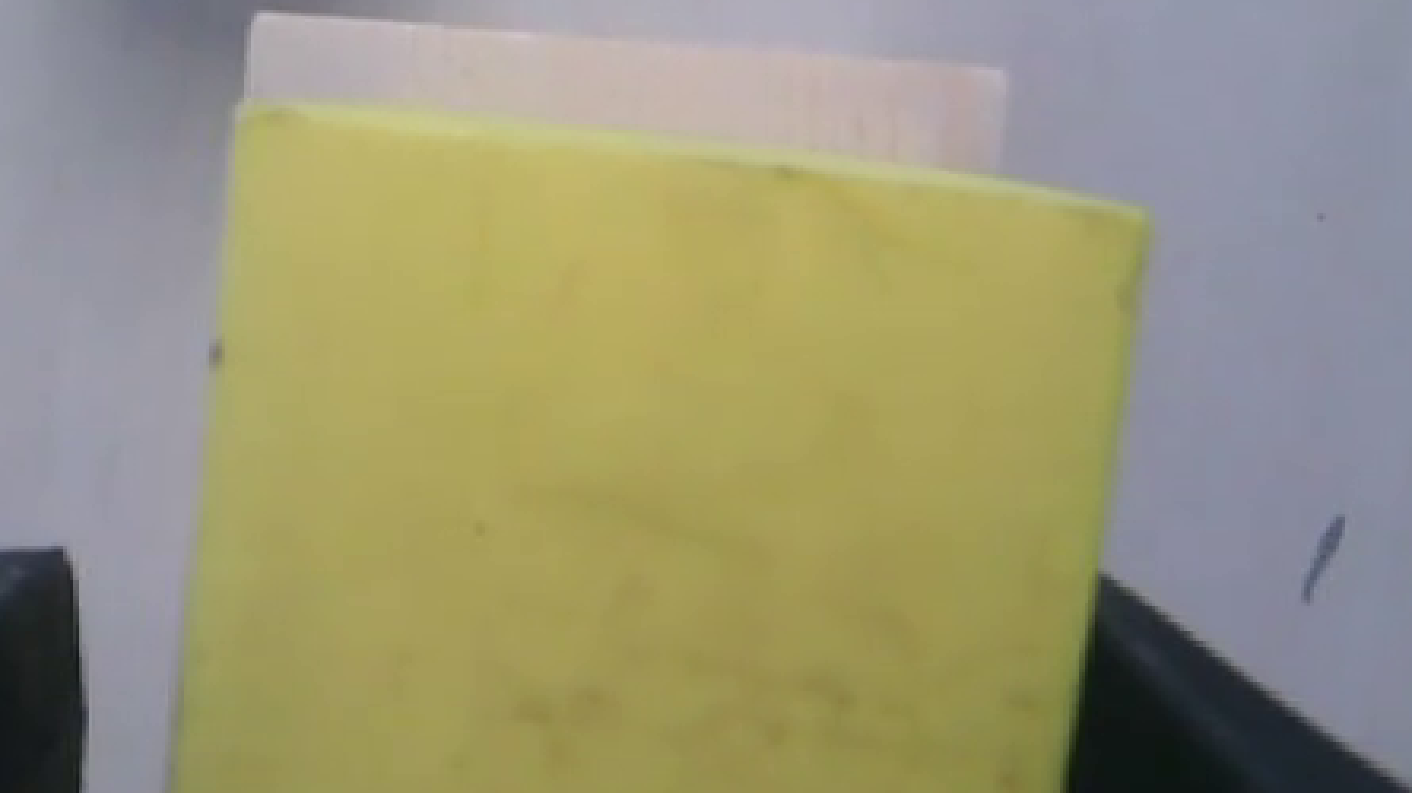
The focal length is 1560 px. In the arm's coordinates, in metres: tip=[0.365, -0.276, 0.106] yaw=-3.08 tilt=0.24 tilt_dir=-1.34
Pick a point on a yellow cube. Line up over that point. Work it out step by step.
Yellow cube: at (642, 582)
Going straight down, the gripper lands at: (561, 672)
Offset right in the picture ≈ 0.006 m
Offset up in the picture ≈ 0.012 m
Picture right, in the arm's axes = (cos(yaw), sin(yaw)) = (cos(-3.08), sin(-3.08)) = (-0.998, -0.062)
Picture up, in the arm's axes = (-sin(yaw), cos(yaw)) = (0.062, -0.998)
Move = offset right × picture right + offset up × picture up = 0.006 × (-0.998, -0.062) + 0.012 × (0.062, -0.998) = (-0.005, -0.012) m
Target = tip + move = (0.365, -0.276) + (-0.005, -0.012) = (0.360, -0.288) m
Distance to move = √((-0.005)² + (-0.012)²) = 0.013 m
Lined up before moving (within 0.02 m)? 0.013 < 0.02, so yes
